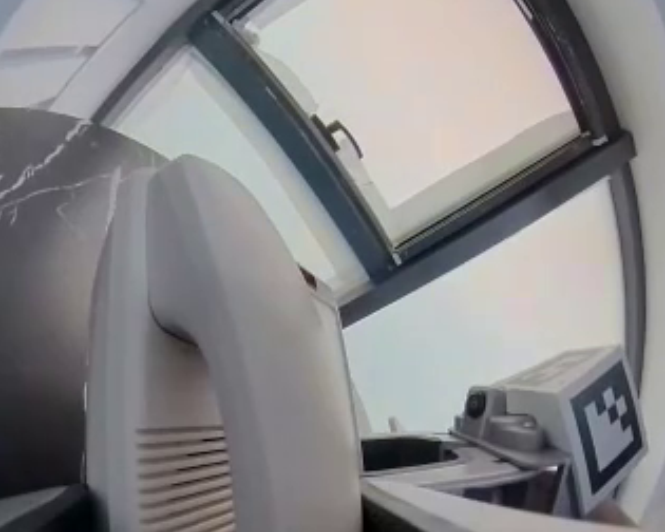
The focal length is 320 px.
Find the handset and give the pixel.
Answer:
(224, 486)

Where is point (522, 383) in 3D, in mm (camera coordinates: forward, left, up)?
(204, -132, -71)

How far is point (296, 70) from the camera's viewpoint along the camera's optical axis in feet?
2.79

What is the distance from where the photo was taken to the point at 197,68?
781 millimetres

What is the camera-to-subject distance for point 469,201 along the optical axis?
0.98 metres

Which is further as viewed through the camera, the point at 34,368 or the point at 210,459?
the point at 34,368

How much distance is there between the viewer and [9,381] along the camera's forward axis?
0.10m

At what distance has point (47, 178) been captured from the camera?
198 mm

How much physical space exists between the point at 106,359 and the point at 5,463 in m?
0.09

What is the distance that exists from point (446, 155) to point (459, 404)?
37.06 inches

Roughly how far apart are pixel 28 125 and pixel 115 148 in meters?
0.12

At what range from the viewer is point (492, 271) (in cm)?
108.4

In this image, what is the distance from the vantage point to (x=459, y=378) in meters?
1.22

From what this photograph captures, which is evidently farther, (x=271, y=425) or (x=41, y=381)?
(x=41, y=381)

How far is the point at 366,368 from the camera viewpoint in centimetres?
116.9

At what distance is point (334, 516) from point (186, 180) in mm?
107

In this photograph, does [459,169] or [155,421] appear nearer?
[155,421]

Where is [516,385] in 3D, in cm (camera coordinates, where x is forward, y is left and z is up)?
(20.2, -12.6, -7.2)
